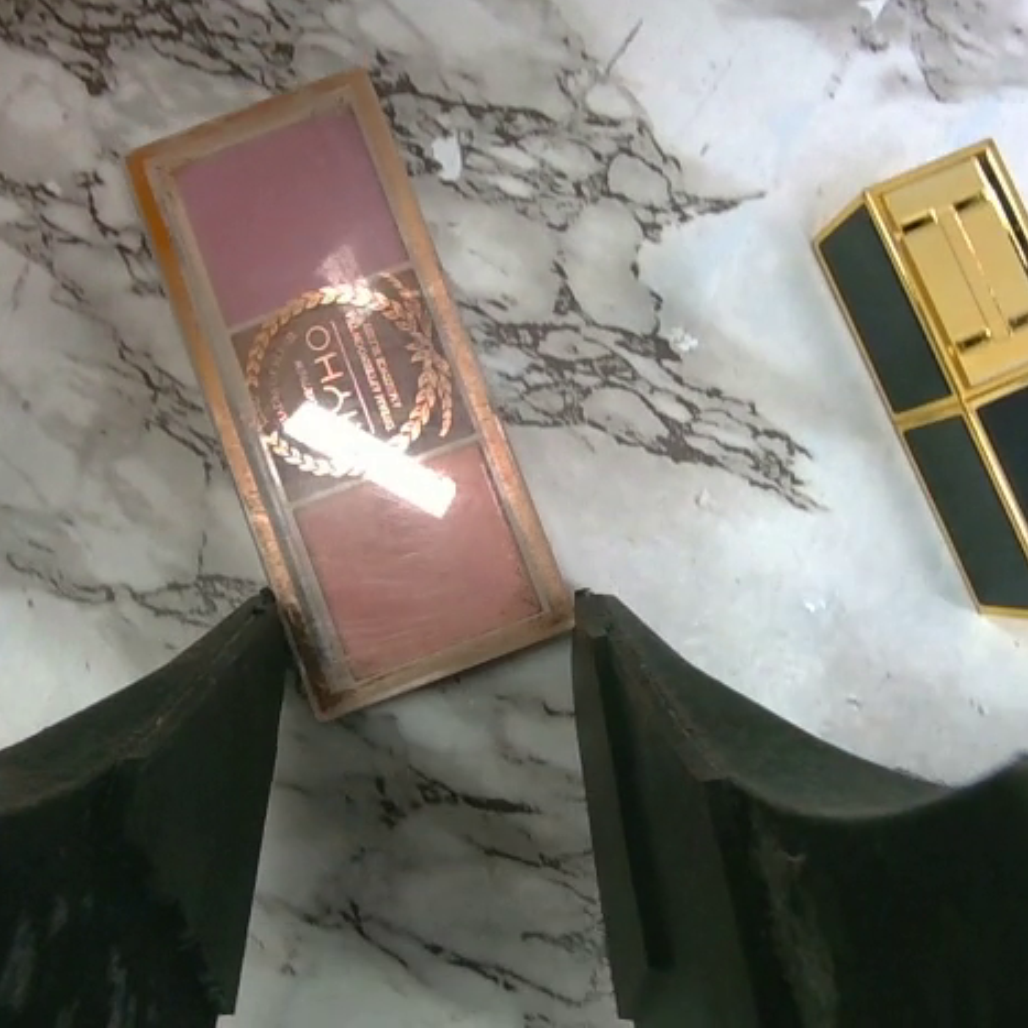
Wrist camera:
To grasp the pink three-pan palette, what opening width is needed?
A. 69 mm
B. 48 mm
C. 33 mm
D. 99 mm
B
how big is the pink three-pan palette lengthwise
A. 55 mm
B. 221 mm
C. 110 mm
C
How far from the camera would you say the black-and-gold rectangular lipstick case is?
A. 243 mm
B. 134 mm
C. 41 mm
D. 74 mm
B
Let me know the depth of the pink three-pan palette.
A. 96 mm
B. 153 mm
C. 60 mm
B
